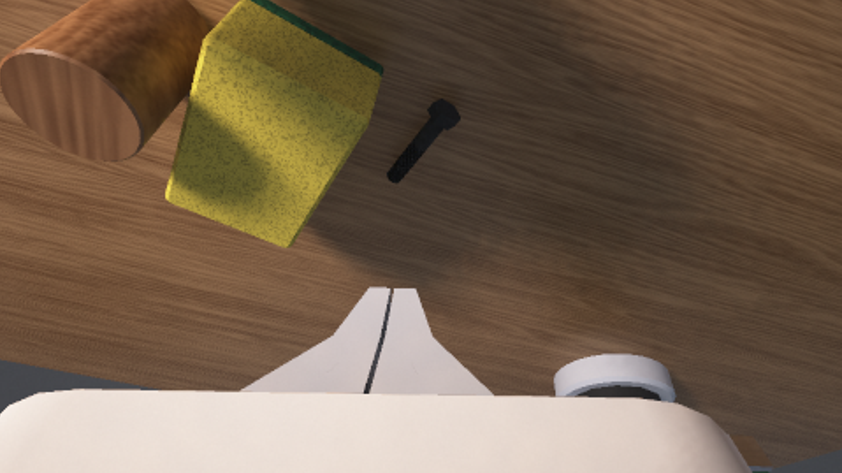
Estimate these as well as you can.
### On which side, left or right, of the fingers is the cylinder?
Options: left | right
left

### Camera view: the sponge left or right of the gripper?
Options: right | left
left

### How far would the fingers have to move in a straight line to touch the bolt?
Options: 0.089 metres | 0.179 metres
0.089 metres

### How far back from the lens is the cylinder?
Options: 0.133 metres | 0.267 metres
0.133 metres

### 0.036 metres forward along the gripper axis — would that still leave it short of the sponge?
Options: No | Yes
Yes

